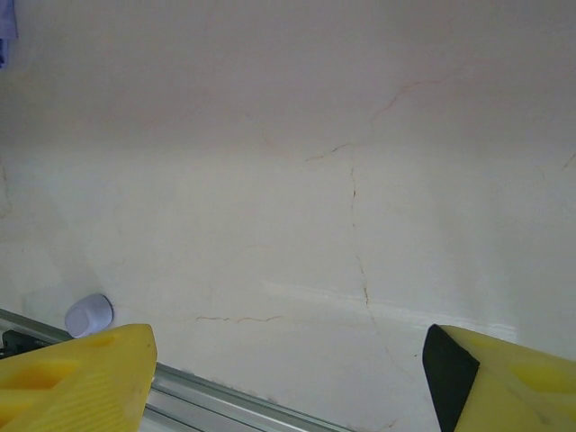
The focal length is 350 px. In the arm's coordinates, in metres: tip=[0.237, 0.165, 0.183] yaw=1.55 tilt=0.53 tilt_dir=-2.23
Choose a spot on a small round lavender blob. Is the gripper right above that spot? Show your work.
Small round lavender blob: at (88, 313)
Where the gripper would land: (394, 229)
Offset right in the image ≈ -0.314 m
Offset up in the image ≈ -0.119 m
Image right, in the arm's axes = (cos(yaw), sin(yaw)) = (cos(1.55), sin(1.55)) = (0.021, 1.000)
Image up, in the arm's axes = (-sin(yaw), cos(yaw)) = (-1.000, 0.021)
Move = offset right × image right + offset up × image up = -0.314 × (0.021, 1.000) + (-0.119) × (-1.000, 0.021) = (0.112, -0.316) m
Goal = tip + move = (0.237, 0.165) + (0.112, -0.316) = (0.349, -0.151) m
Length of the move = √(0.112² + (-0.316)²) = 0.335 m
Lined up (within 0.02 m)? 0.335 ≥ 0.02, so no
